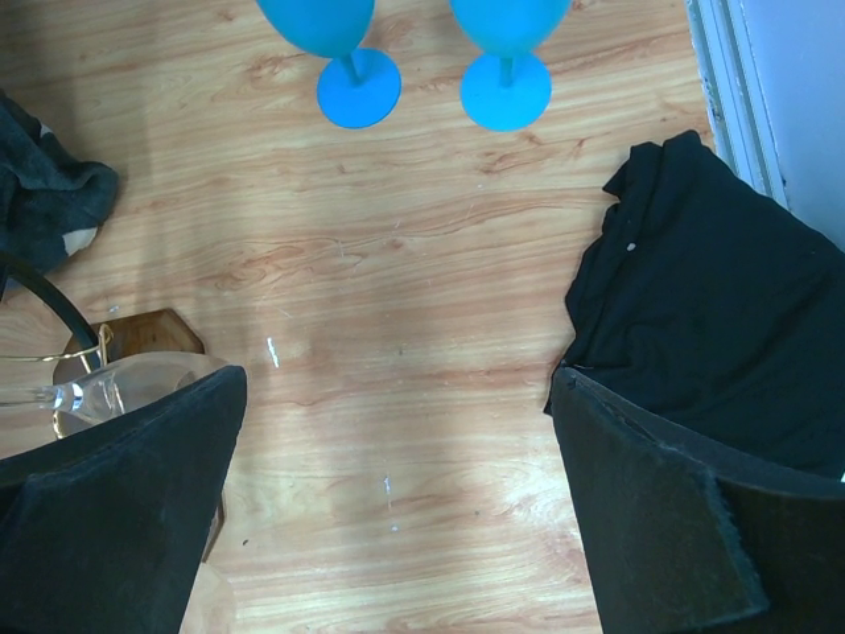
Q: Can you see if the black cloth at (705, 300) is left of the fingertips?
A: no
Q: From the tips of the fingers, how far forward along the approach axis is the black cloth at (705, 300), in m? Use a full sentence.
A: Counting only the direction the gripper points, the black cloth at (705, 300) is ahead of the jaw tips by 0.150 meters.
